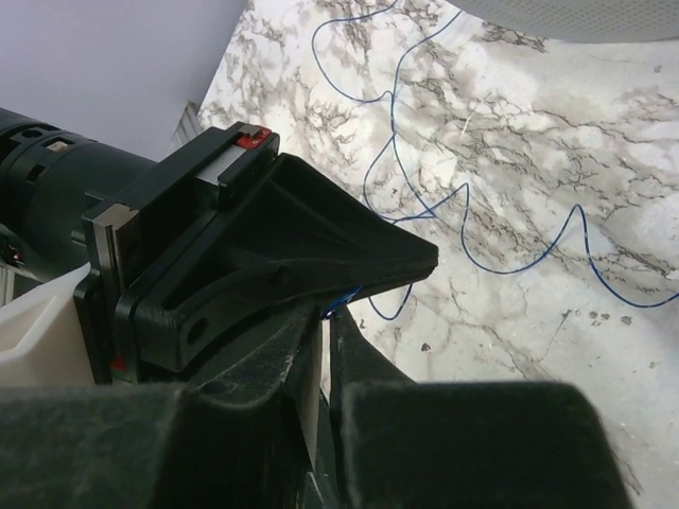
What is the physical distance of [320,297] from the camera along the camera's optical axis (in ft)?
0.511

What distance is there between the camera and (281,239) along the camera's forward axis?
15.8 centimetres

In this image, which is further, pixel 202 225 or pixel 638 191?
pixel 638 191

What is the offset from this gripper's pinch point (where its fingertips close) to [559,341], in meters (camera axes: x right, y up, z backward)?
(0.157, -0.039, -0.138)

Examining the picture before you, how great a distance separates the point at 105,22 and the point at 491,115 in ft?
2.218

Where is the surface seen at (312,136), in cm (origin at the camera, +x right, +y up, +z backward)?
(-3.8, 15.2, -52.2)

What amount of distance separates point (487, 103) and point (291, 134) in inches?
11.24

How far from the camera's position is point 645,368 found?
0.250 m

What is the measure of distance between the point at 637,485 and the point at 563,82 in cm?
27.3

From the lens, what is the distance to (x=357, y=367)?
0.284ft

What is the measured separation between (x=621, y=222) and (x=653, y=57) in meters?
0.107

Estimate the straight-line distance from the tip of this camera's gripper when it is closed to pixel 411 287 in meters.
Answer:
0.246

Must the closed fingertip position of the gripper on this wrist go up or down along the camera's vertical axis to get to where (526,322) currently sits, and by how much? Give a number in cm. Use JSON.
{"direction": "down", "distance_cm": 2.9}

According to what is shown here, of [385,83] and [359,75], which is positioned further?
[359,75]

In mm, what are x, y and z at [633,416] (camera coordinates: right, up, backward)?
(178, -97, -252)

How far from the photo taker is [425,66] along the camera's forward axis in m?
0.401

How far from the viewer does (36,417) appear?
0.032 metres

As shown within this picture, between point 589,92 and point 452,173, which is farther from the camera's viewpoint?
point 452,173

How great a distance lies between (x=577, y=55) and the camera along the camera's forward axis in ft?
0.981

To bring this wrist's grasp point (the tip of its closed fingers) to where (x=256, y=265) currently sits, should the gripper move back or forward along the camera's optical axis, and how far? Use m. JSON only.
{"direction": "back", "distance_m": 0.019}

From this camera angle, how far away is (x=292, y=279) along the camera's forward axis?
5.53 inches

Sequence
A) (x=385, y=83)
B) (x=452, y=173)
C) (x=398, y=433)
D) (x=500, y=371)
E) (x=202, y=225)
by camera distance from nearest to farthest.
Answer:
(x=398, y=433) → (x=202, y=225) → (x=500, y=371) → (x=452, y=173) → (x=385, y=83)

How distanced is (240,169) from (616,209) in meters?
0.251

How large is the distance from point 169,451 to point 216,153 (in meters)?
0.127

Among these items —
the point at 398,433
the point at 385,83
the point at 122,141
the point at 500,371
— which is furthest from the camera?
the point at 122,141

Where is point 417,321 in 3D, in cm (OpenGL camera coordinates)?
(6.7, -5.8, -37.6)

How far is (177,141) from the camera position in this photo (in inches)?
33.64
